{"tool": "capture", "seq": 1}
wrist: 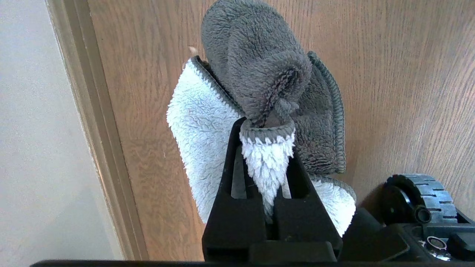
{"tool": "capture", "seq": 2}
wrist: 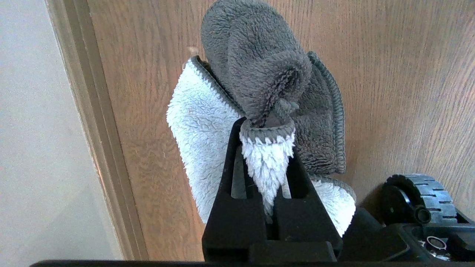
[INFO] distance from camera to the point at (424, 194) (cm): 39.1
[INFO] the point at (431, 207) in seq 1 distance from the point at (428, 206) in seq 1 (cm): 0.4
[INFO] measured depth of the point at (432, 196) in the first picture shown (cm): 38.8
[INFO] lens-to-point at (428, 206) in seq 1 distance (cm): 37.4
